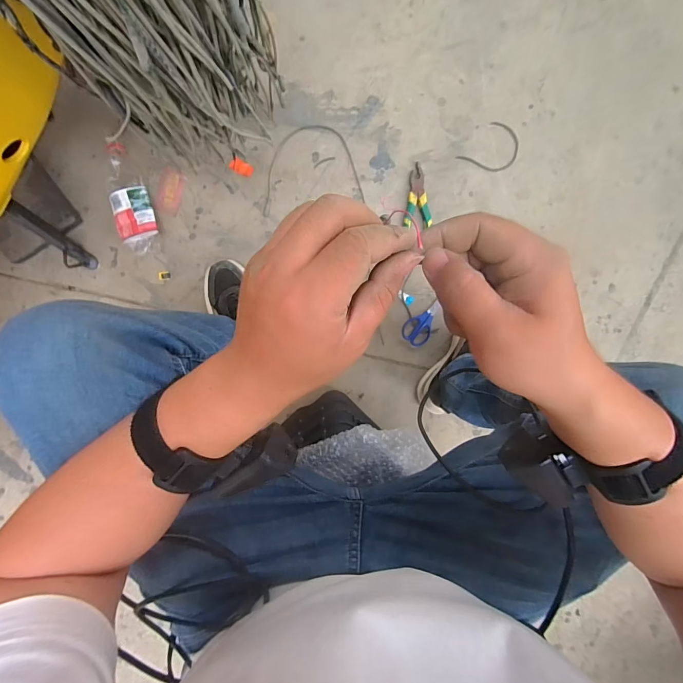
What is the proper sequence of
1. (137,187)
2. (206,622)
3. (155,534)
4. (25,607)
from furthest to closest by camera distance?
1. (137,187)
2. (206,622)
3. (155,534)
4. (25,607)

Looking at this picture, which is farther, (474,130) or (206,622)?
(474,130)

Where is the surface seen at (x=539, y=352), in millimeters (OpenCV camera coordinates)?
(103, 5, 183)

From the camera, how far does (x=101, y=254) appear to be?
724 mm

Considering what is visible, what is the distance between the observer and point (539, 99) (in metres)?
0.74

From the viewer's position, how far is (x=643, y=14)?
2.396ft

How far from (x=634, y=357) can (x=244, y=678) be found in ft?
3.19

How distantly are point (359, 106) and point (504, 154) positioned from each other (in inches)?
12.58

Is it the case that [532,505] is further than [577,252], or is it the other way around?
[577,252]

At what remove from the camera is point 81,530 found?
0.23m

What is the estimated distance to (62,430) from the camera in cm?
26.8

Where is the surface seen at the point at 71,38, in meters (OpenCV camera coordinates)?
(-0.211, -0.238, 0.277)

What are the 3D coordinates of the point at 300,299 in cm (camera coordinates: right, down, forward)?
(-1.9, -1.9, 16.1)

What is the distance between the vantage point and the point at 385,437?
20.88 inches

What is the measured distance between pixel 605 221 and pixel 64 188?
113.5 cm

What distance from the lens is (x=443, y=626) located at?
0.22 metres

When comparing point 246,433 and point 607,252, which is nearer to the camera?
point 246,433

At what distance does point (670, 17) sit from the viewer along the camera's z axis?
0.73 m

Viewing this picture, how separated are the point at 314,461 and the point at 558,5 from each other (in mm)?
1020

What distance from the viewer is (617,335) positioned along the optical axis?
0.81 m

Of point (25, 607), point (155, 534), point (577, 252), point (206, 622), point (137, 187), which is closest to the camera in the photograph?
point (25, 607)

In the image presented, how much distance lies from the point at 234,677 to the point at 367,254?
236 mm

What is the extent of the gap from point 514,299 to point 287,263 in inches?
4.66
